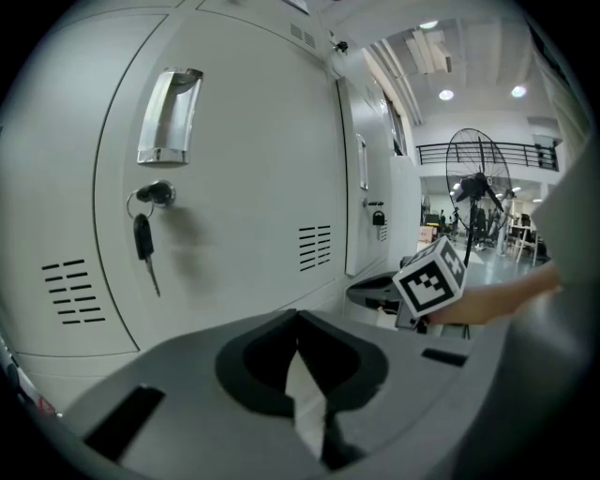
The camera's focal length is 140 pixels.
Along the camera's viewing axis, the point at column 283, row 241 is 0.166 metres out.
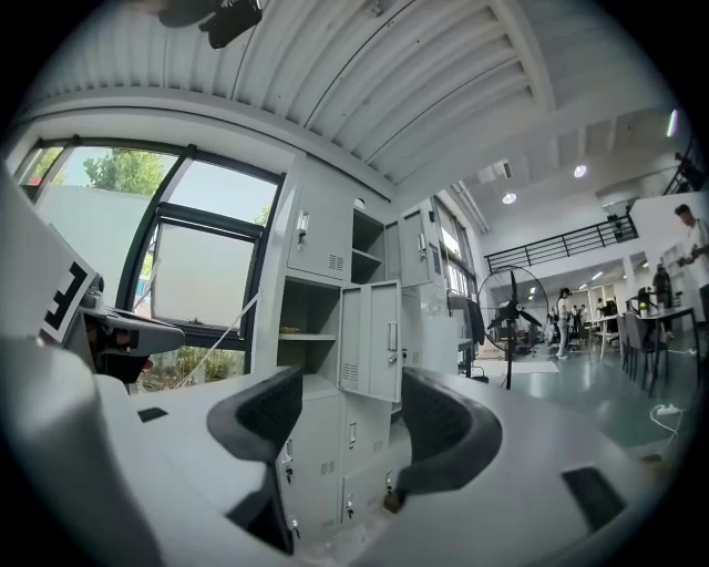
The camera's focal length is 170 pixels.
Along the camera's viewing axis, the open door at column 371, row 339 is 0.592 metres out.
